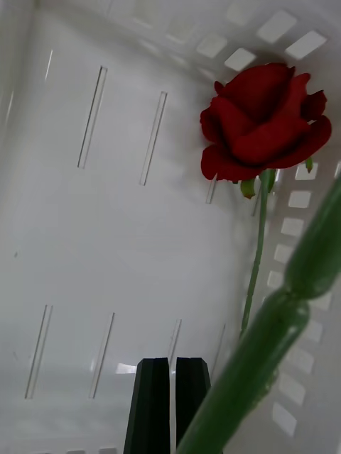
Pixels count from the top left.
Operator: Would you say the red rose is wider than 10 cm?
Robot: No
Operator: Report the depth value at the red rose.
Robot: 18.2 cm
